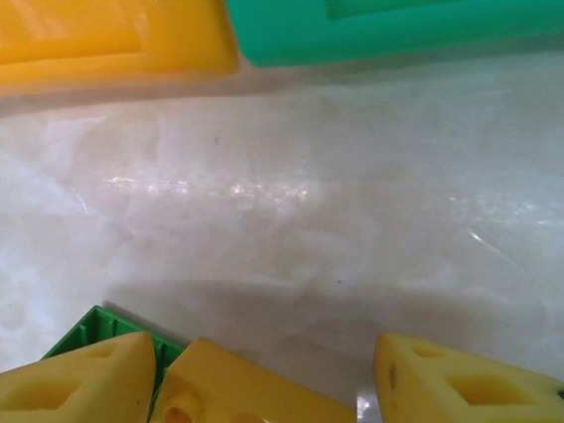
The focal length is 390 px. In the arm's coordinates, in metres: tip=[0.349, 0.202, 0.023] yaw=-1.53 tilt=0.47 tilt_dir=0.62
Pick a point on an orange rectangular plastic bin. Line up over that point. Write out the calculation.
Orange rectangular plastic bin: pixel (31, 27)
Where the gripper would land: (277, 332)
Gap right in the picture: about -0.037 m
Gap up in the picture: about 0.070 m
Picture right, in the arm's axes = (cos(yaw), sin(yaw)) = (cos(-1.53), sin(-1.53)) = (0.041, -0.999)
Picture up, in the arm's axes = (-sin(yaw), cos(yaw)) = (0.999, 0.041)
Move = gap right * picture right + gap up * picture up = -0.037 * (0.041, -0.999) + 0.070 * (0.999, 0.041) = (0.068, 0.040) m
New position = tip + move = (0.349, 0.202) + (0.068, 0.040) = (0.417, 0.242) m
Distance to move = sqrt(0.068^2 + 0.040^2) = 0.079 m
Lined up before the move (within 0.02 m)? 0.079 >= 0.02, so no
